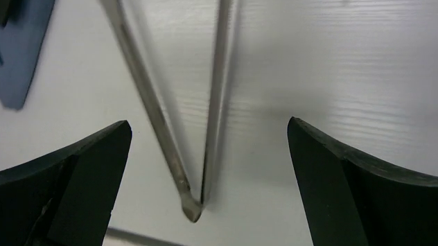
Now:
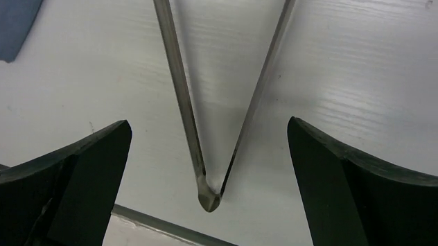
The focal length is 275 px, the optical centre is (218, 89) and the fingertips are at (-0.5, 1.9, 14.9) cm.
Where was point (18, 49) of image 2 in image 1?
[24, 97]
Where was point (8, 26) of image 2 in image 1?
[14, 79]
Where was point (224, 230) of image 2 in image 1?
[211, 240]
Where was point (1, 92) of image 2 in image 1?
[14, 136]
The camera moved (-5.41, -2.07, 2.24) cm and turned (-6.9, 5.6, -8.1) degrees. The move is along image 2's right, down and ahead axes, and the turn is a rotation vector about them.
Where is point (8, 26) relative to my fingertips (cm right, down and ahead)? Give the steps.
In image 1: (14, 79)
Lens distortion: small
Corrected for the turn = (14, 79) rotated by (6.9, -5.6, 8.1) degrees = (-29, 9)
Parallax in x = -29 - 8 = -37 px
Pixels from centre = -29 - 218 = -247 px
Depth = (focal length * move right - pixels from centre * move ahead) / parallax = (275 * (-5.41) - (-247) * 2.24) / (-37) = (-1487.75 - (-553.28)) / (-37) = -934.47 / (-37) = 25.3 cm
Right of the camera: about -19.6 cm
Down from the camera: about -5.9 cm
Offset = (right, down, depth) - fingertips = (-19.6, -5.9, 25.3) - (-0.5, 1.9, 14.9) = (-19.1, -7.8, 10.4) cm
Between the fingers? no
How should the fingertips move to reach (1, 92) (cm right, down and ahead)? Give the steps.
In image 1: (14, 136)
Lens distortion: small
Corrected for the turn = (14, 136) rotated by (6.9, -5.6, 8.1) degrees = (-32, 72)
Parallax in x = -32 - 1 = -33 px
Pixels from centre = -32 - 218 = -250 px
Depth = (focal length * move right - pixels from centre * move ahead) / parallax = (275 * (-5.41) - (-250) * 2.24) / (-33) = (-1487.75 - (-560)) / (-33) = -927.75 / (-33) = 28.1 cm
Right of the camera: about -22.5 cm
Down from the camera: about 0.3 cm
Offset = (right, down, depth) - fingertips = (-22.5, 0.3, 28.1) - (-0.5, 1.9, 14.9) = (-22.0, -1.6, 13.2) cm
Between the fingers? no
